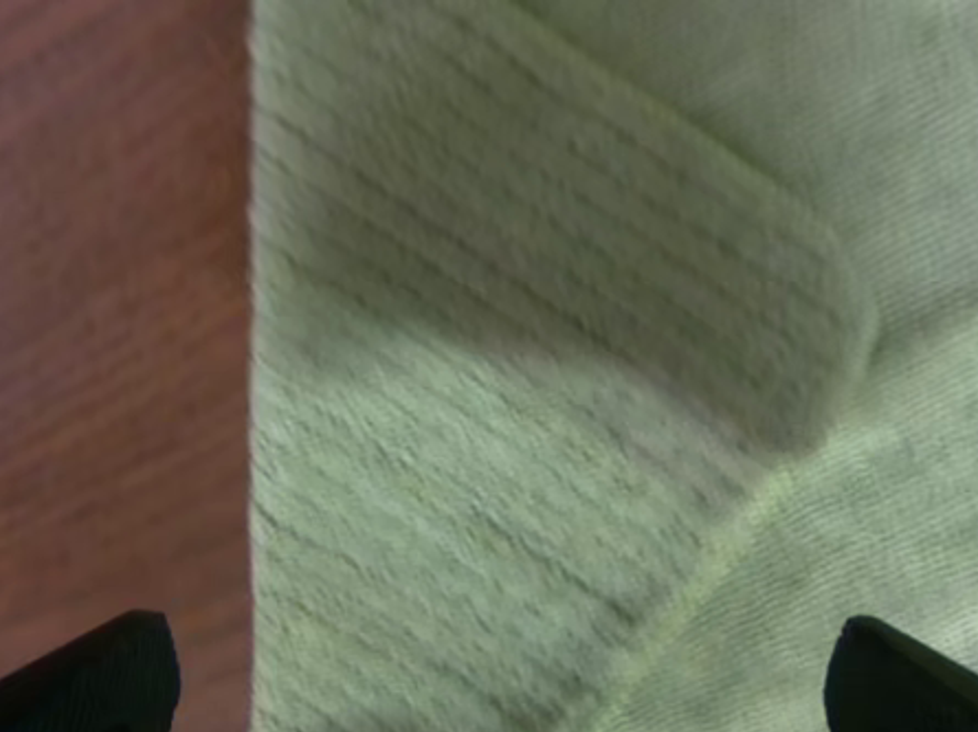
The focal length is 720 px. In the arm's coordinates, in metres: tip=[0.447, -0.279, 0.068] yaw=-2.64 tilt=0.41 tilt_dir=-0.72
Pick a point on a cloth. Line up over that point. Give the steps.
Cloth: pixel (724, 267)
Where the gripper would land: (534, 522)
Error right in the picture ≈ 0.041 m
Error up in the picture ≈ 0.058 m
Picture right, in the arm's axes = (cos(yaw), sin(yaw)) = (cos(-2.64), sin(-2.64)) = (-0.877, -0.481)
Picture up, in the arm's axes = (-sin(yaw), cos(yaw)) = (0.481, -0.877)
Move = error right × picture right + error up × picture up = 0.041 × (-0.877, -0.481) + 0.058 × (0.481, -0.877) = (-0.008, -0.071) m
Target = tip + move = (0.447, -0.279) + (-0.008, -0.071) = (0.439, -0.350) m
Distance to move = √((-0.008)² + (-0.071)²) = 0.071 m
Lined up before the move (within 0.02 m)? 0.071 ≥ 0.02, so no
